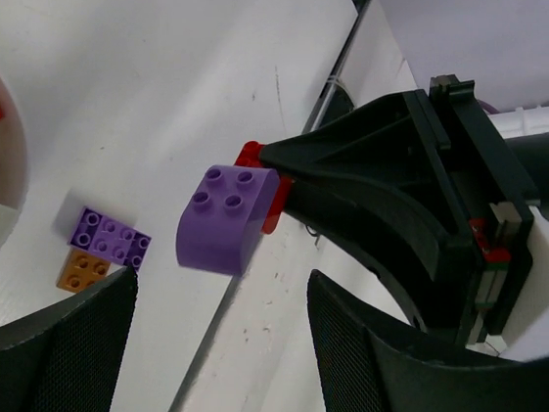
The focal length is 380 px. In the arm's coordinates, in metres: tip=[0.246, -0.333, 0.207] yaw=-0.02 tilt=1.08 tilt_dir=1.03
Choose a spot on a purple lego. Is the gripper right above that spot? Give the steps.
Purple lego: at (223, 216)
Where the gripper would land: (55, 247)
Offset right in the picture ~ 0.014 m
Offset up in the picture ~ 0.023 m
Picture right, in the arm's axes = (cos(yaw), sin(yaw)) = (cos(-0.02), sin(-0.02)) = (1.000, -0.020)
Picture up, in the arm's axes = (-sin(yaw), cos(yaw)) = (0.020, 1.000)
Move = offset right * picture right + offset up * picture up = 0.014 * (1.000, -0.020) + 0.023 * (0.020, 1.000) = (0.014, 0.023) m
New position = tip + move = (0.246, -0.333) + (0.014, 0.023) = (0.260, -0.310) m
Distance to move = sqrt(0.014**2 + 0.023**2) = 0.027 m
Lined up (within 0.02 m)? 0.027 >= 0.02, so no
